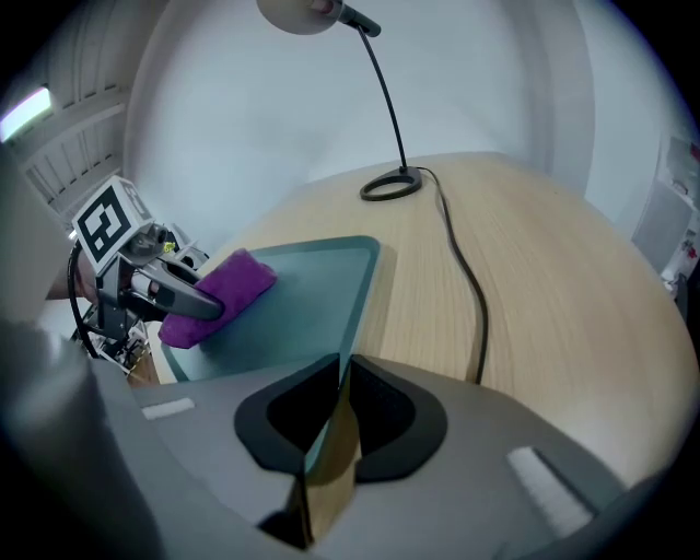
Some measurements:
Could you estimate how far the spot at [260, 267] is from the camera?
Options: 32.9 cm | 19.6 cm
19.6 cm
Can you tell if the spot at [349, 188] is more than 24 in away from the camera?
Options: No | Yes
No
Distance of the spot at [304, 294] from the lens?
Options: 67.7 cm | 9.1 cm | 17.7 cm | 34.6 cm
17.7 cm
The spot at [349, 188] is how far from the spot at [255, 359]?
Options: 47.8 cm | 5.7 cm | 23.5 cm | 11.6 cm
47.8 cm
